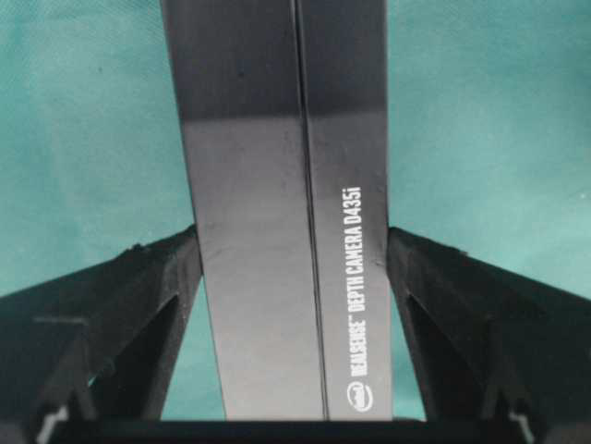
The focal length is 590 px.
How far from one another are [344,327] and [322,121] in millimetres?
59

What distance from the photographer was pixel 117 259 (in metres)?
0.129

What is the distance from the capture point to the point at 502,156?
0.250 metres

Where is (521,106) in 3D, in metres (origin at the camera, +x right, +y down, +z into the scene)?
(0.096, -0.045, 0.238)

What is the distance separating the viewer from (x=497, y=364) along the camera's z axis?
0.093m

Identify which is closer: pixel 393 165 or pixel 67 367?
pixel 67 367

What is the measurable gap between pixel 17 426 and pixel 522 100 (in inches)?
8.70

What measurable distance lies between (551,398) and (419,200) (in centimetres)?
17.7

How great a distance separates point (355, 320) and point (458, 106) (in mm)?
114

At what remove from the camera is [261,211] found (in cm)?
15.2

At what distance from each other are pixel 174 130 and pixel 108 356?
0.145m

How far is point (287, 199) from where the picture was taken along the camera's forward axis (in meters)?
0.151

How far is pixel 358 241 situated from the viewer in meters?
0.156

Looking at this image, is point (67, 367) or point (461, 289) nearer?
point (67, 367)

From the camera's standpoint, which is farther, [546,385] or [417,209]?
[417,209]

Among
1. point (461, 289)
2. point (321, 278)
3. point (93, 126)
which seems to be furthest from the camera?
point (93, 126)

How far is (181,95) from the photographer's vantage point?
0.140m

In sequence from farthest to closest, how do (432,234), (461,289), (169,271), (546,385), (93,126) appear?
1. (432,234)
2. (93,126)
3. (169,271)
4. (461,289)
5. (546,385)

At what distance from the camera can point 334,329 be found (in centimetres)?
16.5

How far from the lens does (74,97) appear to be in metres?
0.223

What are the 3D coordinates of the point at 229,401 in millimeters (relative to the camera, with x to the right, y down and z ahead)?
(-17, 55, 174)

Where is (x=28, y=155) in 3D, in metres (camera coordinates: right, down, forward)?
(-0.103, -0.025, 0.235)

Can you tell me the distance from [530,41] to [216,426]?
20.3cm
